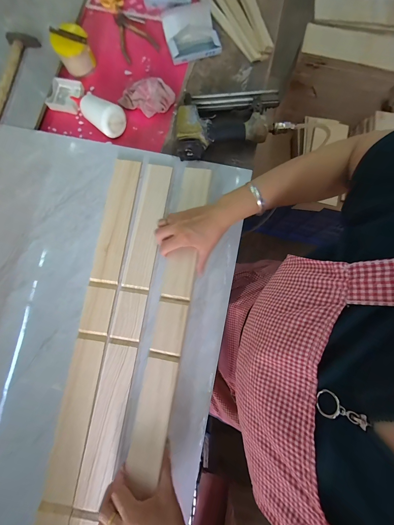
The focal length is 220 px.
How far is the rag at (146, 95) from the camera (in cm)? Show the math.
Opposite edges: (117, 100), (175, 100)
Real span ≈ 13.4 cm
Span in the image = 175 − 117 = 58 px
Distance = focal length × real span / span in the image = 220 × 13.4 / 58 = 50.8 cm
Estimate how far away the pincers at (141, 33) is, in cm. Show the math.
Opposite edges: (114, 15), (159, 50)
Real span ≈ 14.8 cm
Span in the image = √((159 − 114)² + (50 − 15)²) = 57 px
Distance = focal length × real span / span in the image = 220 × 14.8 / 57 = 57.1 cm
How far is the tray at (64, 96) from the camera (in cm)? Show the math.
Opposite edges: (45, 100), (79, 109)
Real span ≈ 8.7 cm
Span in the image = √((79 − 45)² + (109 − 100)²) = 35 px
Distance = focal length × real span / span in the image = 220 × 8.7 / 35 = 54.7 cm
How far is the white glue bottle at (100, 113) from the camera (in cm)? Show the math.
Opposite edges: (83, 96), (124, 130)
Real span ≈ 12.4 cm
Span in the image = √((124 − 83)² + (130 − 96)²) = 53 px
Distance = focal length × real span / span in the image = 220 × 12.4 / 53 = 51.5 cm
